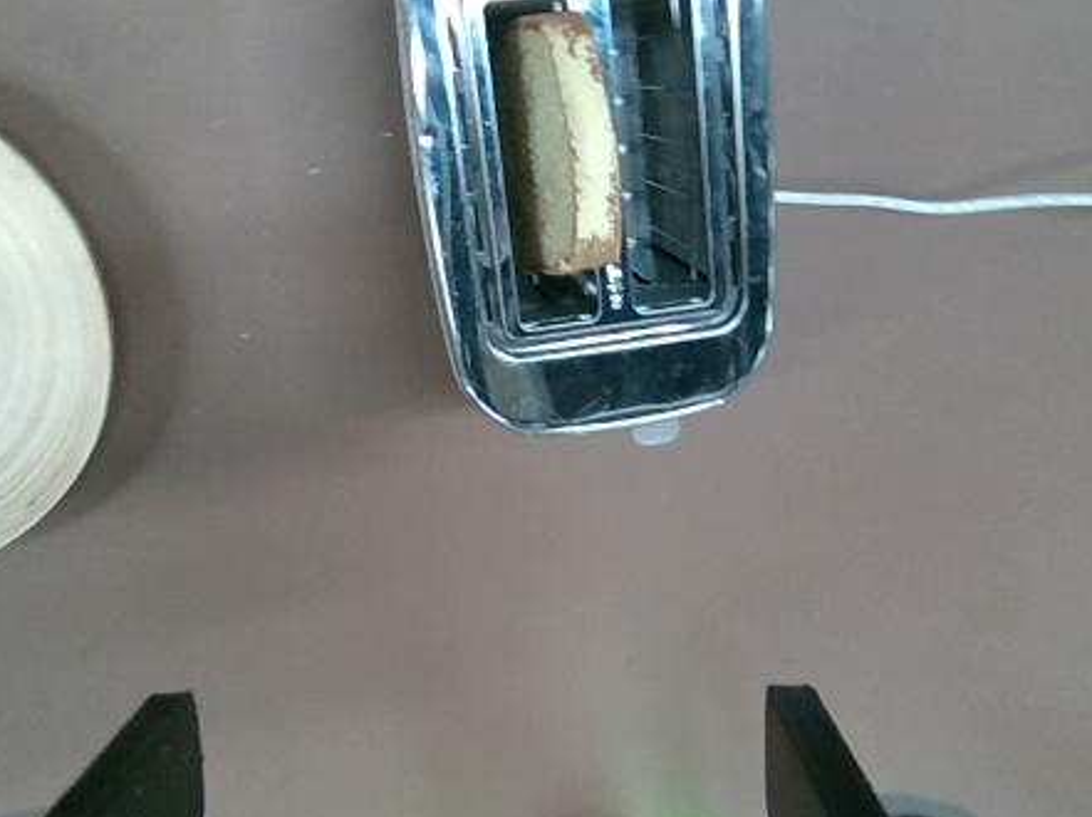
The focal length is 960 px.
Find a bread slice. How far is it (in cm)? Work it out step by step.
Position in the image: (555, 117)
Edges: (545, 13), (572, 274)
Apparent size = √((572 - 545)² + (274 - 13)²) = 262 px
True size ≈ 10.4 cm
Depth = focal length · true size / apparent size = 960 · 10.4 / 262 = 38.1 cm
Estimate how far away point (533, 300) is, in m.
0.430
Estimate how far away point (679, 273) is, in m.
0.462
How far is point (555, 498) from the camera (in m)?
0.648
